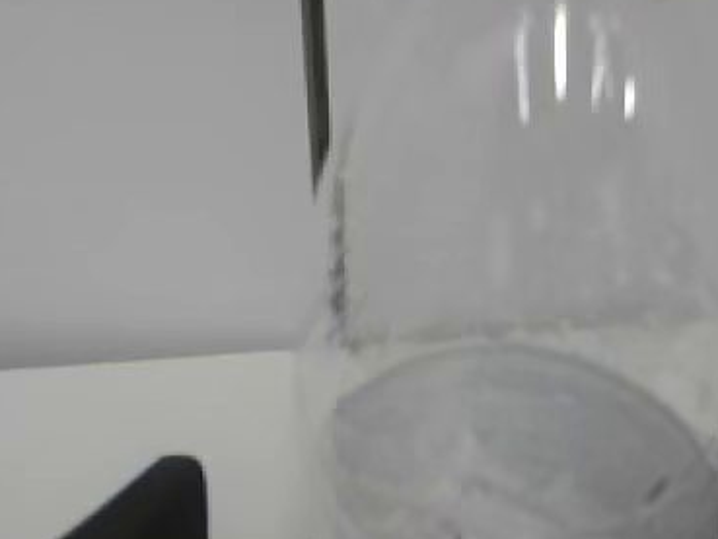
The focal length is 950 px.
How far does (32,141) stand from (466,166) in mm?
157

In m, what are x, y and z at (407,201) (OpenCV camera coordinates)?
(0.019, -0.027, 0.374)

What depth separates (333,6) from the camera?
13.28 inches

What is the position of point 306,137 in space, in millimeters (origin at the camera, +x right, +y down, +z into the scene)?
(-19, -50, 362)

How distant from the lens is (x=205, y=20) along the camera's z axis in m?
0.34

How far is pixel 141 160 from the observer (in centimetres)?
36.5

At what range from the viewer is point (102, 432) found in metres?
0.37

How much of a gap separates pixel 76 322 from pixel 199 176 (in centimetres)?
8.5

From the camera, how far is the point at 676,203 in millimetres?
388

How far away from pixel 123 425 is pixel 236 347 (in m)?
0.06

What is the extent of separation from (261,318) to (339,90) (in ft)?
0.34

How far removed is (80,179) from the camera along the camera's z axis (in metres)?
0.37

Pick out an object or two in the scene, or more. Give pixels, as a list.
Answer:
- bottle [522, 401]

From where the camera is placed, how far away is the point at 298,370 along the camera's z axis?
39.5cm

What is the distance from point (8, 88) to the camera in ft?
1.14
